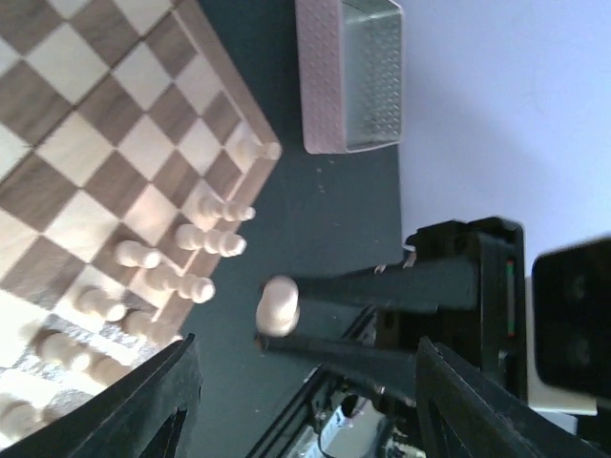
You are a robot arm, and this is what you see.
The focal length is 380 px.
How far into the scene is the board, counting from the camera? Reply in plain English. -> The board sits about 219 mm away.
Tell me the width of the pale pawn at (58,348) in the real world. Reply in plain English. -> About 14 mm across.
